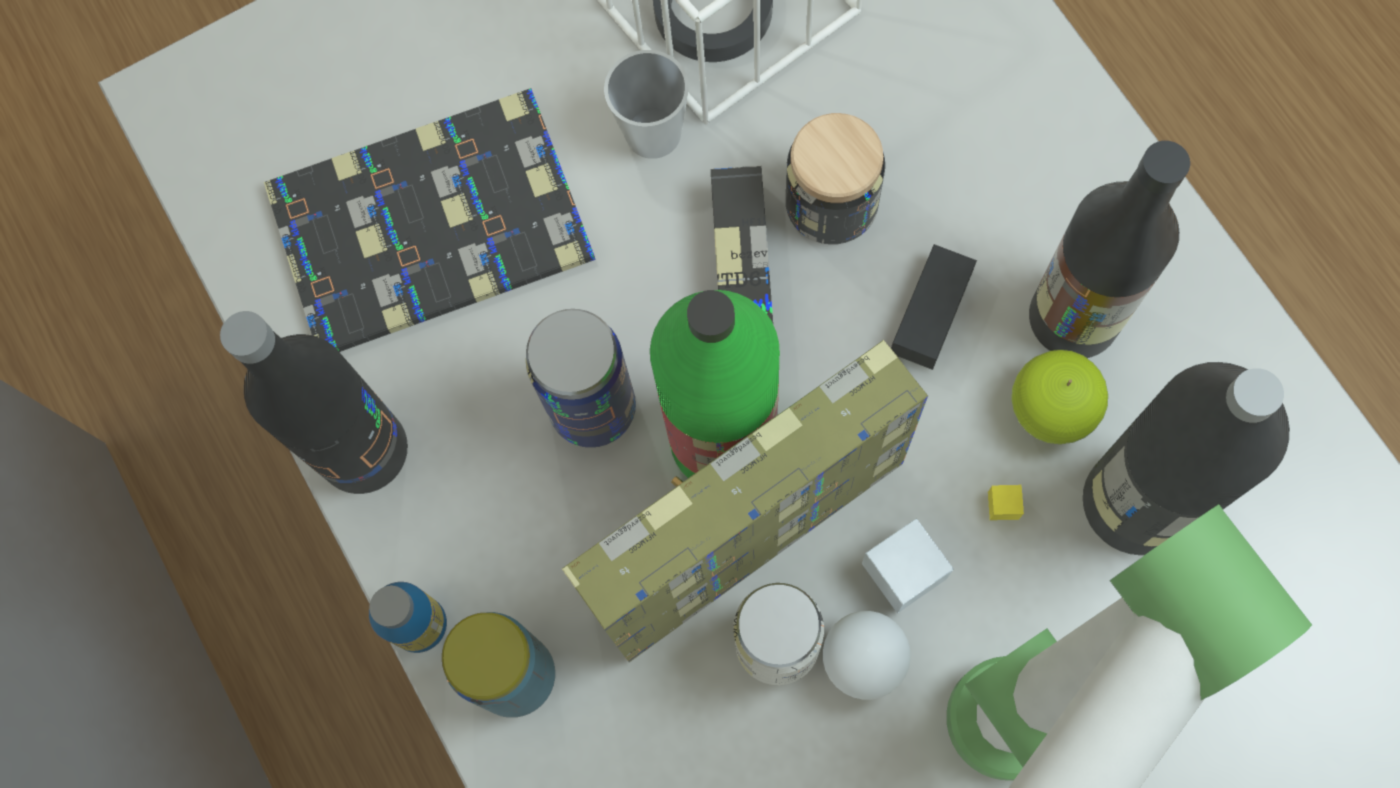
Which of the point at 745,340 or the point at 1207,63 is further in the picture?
the point at 1207,63

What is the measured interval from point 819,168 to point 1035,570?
362mm

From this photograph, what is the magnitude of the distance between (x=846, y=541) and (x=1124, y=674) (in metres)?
0.454

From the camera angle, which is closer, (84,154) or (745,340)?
(745,340)

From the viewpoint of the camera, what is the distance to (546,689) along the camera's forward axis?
1.168 meters

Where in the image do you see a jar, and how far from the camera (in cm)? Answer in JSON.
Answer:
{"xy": [778, 633], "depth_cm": 109.5}

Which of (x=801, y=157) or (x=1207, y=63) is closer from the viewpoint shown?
(x=801, y=157)

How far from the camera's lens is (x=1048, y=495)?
1228mm

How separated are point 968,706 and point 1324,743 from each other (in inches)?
10.91

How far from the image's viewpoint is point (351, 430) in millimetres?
1115

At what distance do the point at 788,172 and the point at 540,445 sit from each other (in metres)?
0.301

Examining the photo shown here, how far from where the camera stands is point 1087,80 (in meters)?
1.330

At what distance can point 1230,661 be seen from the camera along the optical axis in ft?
2.489

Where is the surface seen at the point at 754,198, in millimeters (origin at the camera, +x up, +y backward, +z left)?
(163, -1268, -45)

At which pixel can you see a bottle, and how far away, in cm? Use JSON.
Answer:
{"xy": [407, 617], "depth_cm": 112.6}

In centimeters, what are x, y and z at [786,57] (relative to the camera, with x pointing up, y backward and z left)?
(29.5, -133.7, -7.6)

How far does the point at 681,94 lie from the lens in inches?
50.29

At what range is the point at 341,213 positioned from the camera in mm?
1309

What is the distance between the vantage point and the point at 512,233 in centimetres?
129.7
